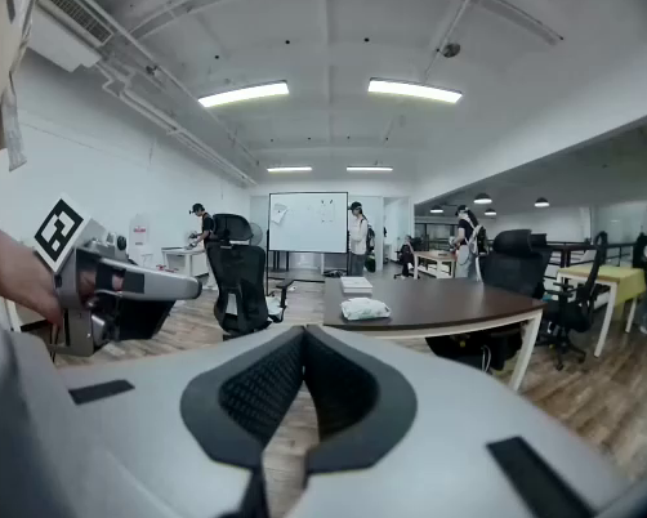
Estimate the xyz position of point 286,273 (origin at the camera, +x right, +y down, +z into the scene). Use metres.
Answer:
(-0.995, 0.416, 5.263)

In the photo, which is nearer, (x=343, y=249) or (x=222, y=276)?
(x=222, y=276)

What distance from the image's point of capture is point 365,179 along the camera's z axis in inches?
217.84

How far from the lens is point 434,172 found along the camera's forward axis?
4440 mm

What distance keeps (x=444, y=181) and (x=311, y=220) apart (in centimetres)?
366.5

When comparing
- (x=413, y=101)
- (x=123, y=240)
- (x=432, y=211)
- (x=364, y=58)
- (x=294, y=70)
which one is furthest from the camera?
(x=432, y=211)

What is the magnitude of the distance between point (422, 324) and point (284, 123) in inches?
193.42

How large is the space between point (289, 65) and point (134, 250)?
12.303 feet

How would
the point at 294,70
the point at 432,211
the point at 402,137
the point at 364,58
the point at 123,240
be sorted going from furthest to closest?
the point at 432,211, the point at 402,137, the point at 294,70, the point at 364,58, the point at 123,240

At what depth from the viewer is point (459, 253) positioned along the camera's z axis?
106.72 inches

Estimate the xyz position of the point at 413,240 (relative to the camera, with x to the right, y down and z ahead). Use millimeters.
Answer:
(2272, -434, 4743)

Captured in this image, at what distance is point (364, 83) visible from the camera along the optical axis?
2561mm

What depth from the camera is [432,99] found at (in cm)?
279.5

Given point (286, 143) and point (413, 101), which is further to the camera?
point (286, 143)

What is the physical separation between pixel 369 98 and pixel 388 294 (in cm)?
381.7

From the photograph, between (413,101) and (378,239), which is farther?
(378,239)

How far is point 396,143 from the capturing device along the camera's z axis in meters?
4.800

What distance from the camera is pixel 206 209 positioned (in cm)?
409.1

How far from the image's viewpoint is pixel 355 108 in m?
3.374

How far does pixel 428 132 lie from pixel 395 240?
10.630ft

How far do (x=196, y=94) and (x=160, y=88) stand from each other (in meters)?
0.754

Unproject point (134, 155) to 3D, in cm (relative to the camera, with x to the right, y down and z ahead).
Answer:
(-293.7, -153.5, 194.8)

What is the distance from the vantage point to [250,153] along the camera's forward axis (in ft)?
15.047
